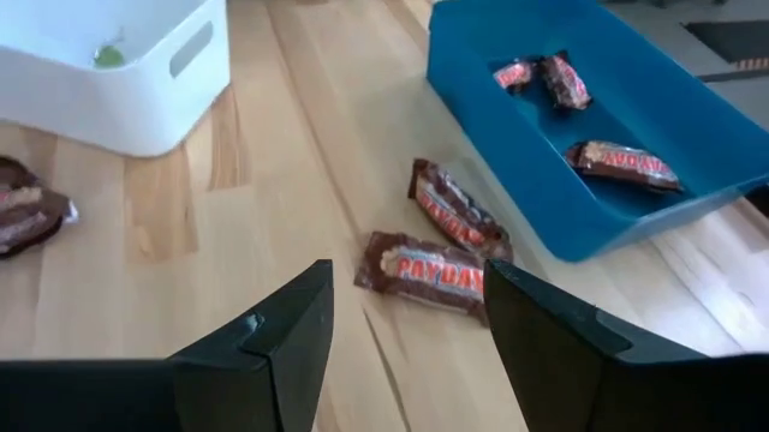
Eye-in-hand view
### Tell me the up/down offset of the blue tray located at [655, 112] relative to the end effector's line of sight in the wrist image. Measure in cm.
1.7cm up

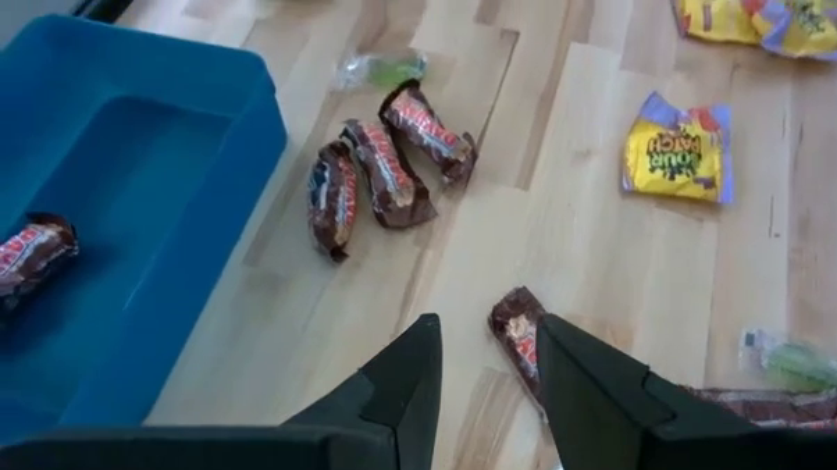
### Tell me the up/down offset of the packet located at [677, 157] relative to the end effector's line of sight in the wrist image. Measure in cm.
1.3cm up

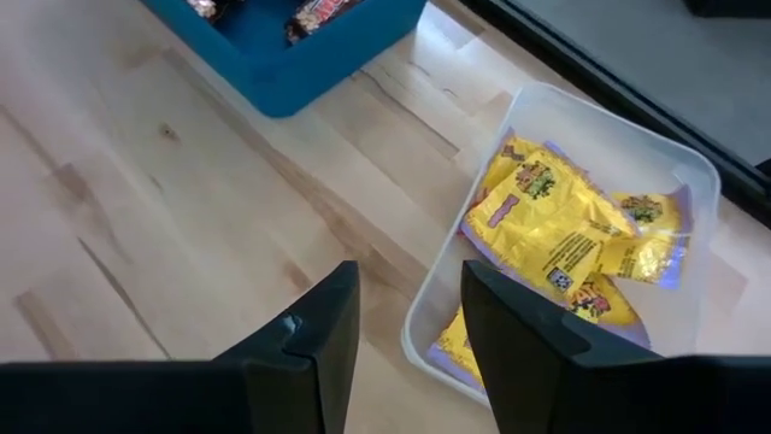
### Tell me the up/down offset of the blue tray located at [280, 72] relative to the end effector's line of sight in the wrist image. Measure in cm.
5.2cm up

